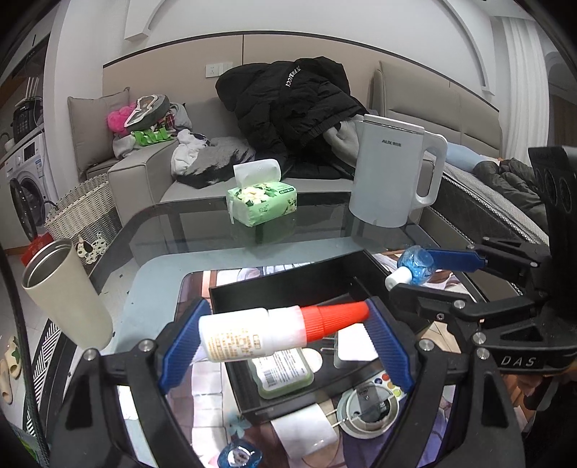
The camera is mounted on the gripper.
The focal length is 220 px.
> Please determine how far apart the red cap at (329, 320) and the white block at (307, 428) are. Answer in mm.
roughly 113 millimetres
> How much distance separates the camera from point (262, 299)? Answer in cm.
Roughly 22.2 centimetres.
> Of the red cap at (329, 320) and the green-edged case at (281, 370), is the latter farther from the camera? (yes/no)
Yes
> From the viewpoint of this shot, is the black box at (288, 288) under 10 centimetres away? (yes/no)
No
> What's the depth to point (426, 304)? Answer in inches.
Looks like 4.1 inches.
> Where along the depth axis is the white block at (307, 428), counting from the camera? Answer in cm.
12.6 centimetres or so.
